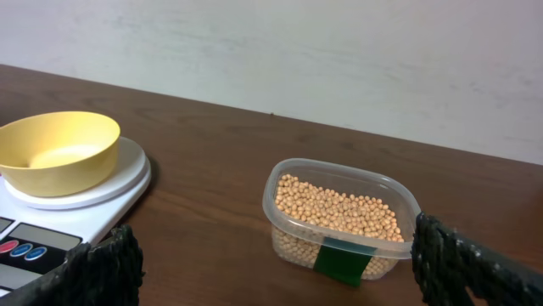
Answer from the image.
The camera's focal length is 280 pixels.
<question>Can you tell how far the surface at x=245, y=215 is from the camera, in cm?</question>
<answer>~34.4 cm</answer>
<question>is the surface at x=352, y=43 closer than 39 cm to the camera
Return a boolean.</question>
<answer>false</answer>
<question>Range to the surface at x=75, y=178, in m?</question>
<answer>~0.271 m</answer>
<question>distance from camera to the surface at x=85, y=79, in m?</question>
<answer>~0.654 m</answer>
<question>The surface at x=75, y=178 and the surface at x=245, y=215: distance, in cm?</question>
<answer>~18.6 cm</answer>
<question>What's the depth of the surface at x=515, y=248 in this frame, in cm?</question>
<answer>~35.5 cm</answer>
